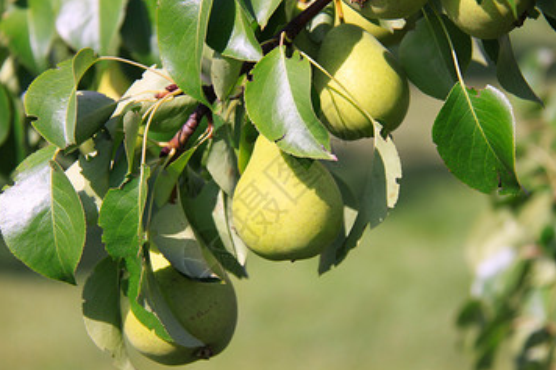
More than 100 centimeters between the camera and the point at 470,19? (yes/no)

No.

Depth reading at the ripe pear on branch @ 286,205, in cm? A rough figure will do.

80

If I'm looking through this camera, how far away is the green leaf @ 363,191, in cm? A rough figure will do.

83

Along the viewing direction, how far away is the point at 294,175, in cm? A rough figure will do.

80

